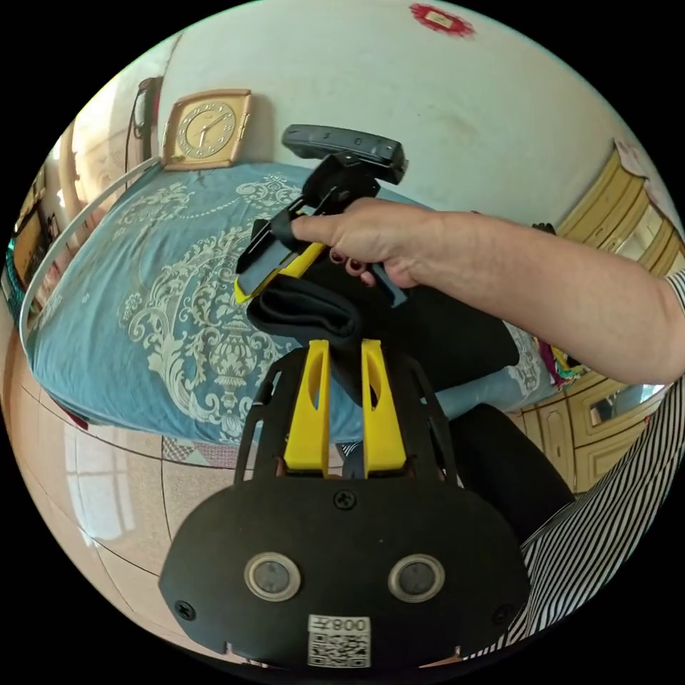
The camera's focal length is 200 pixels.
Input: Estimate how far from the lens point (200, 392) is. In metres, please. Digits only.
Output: 0.269
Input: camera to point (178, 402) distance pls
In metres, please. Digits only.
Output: 0.251
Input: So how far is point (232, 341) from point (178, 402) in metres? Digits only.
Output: 0.144
